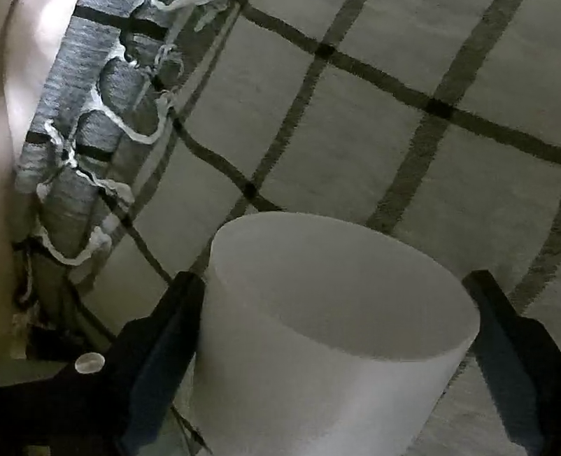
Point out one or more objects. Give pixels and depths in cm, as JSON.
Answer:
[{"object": "small white cup", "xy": [331, 357], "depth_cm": 7.3}, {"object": "checked cloth", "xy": [443, 7], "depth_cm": 12.2}]

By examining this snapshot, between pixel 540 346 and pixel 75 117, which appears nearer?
pixel 540 346

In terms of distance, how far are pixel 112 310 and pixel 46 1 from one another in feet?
0.543

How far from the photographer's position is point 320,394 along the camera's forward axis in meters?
0.077

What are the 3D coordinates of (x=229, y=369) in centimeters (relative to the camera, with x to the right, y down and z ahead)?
(-1.1, 3.0, 8.8)

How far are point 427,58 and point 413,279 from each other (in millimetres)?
75

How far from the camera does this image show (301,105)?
6.10 inches

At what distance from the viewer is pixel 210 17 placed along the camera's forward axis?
0.176 metres

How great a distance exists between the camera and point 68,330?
0.225 meters

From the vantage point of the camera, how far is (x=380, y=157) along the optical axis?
0.452 ft

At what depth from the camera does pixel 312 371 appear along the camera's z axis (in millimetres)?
76

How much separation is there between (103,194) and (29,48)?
0.282 ft

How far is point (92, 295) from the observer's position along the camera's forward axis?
0.742ft

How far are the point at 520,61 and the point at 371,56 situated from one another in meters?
0.052

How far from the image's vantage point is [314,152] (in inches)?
5.99

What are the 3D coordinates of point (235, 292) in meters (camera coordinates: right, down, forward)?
(-0.009, 0.013, 0.083)

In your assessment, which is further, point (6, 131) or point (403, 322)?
point (6, 131)

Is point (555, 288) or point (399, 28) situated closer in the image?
point (555, 288)
